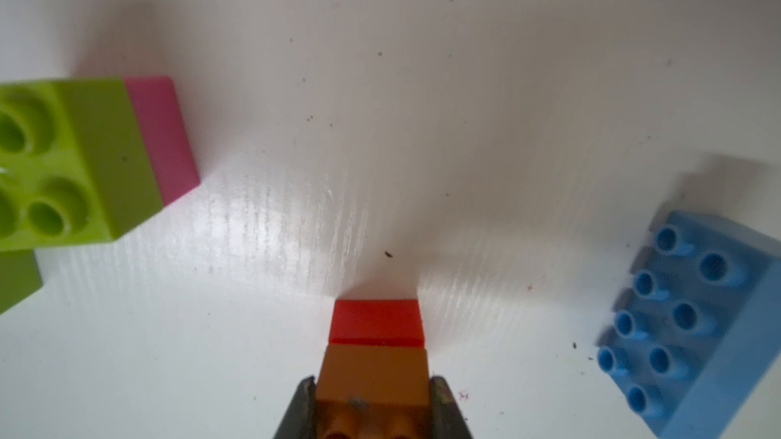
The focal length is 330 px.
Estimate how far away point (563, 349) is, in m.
0.134
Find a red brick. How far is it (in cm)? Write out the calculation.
Pixel: (376, 327)
Edge pixels: (331, 323), (421, 323)
Apparent size = 421 - 331 = 90 px
Actual size ≈ 3.0 cm
Distance from the camera = focal length * actual size / apparent size = 330 * 3.0 / 90 = 11.0 cm
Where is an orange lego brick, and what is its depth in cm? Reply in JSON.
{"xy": [376, 414], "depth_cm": 8.2}
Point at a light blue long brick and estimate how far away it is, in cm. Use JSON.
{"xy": [707, 327], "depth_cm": 9.5}
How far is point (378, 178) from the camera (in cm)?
10.7
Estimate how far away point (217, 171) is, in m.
0.104
